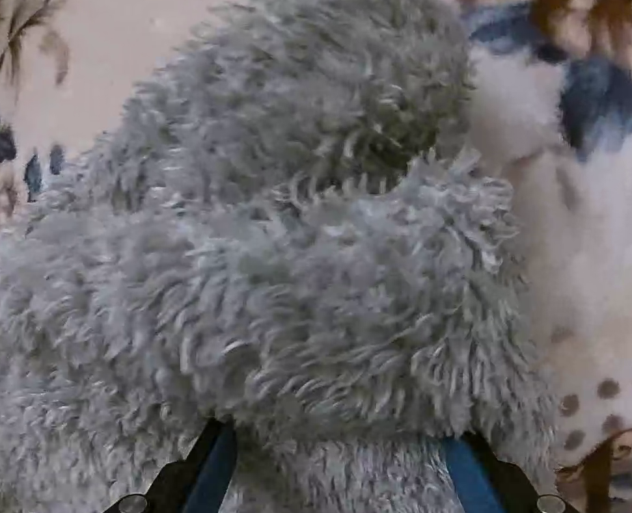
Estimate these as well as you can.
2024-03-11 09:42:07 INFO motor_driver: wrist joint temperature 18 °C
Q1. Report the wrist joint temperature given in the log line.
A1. 18 °C

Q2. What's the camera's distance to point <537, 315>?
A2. ~13.6 centimetres

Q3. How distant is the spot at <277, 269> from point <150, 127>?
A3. ~5.8 centimetres

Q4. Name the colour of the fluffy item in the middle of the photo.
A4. The fluffy item is grey.

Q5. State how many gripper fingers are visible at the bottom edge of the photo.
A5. Two gripper fingers are visible.

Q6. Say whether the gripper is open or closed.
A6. The gripper is open.

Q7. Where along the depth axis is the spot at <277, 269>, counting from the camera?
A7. ~9.6 centimetres

